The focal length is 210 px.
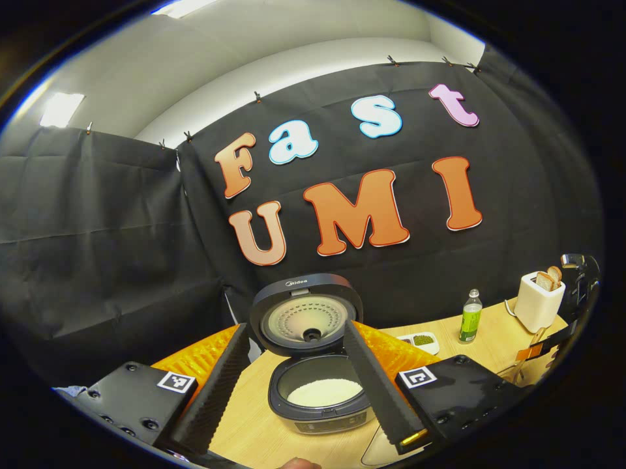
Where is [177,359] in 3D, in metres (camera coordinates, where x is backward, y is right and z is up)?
(-0.076, -0.072, -0.079)

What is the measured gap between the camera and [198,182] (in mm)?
1064

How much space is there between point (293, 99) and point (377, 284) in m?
1.035

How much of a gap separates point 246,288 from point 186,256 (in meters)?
0.390

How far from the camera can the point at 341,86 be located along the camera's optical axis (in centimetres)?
73.4

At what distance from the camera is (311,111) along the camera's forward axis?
0.801 meters

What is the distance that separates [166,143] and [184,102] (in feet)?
1.569

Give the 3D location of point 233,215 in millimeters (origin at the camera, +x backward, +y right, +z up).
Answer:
(-986, -399, 108)

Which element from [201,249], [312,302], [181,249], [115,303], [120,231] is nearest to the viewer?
[312,302]

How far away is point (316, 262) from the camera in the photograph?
85.8 centimetres

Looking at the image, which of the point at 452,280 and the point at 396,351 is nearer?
the point at 396,351

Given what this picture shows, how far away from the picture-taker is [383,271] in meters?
0.766

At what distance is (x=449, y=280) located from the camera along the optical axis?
676 mm

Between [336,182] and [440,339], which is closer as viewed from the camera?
[440,339]

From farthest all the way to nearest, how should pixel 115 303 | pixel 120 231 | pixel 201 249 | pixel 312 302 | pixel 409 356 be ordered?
pixel 201 249 > pixel 120 231 > pixel 115 303 > pixel 312 302 > pixel 409 356

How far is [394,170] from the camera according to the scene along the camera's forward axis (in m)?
0.709

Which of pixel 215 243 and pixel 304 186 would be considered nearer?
pixel 304 186

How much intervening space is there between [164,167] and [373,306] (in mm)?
1410

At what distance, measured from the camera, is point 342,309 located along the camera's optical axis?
15.79 inches

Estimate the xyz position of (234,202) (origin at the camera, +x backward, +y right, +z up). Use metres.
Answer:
(-0.975, -0.389, 0.182)

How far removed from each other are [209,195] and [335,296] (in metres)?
1.007

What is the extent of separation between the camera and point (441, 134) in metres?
0.622

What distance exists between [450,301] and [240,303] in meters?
1.088
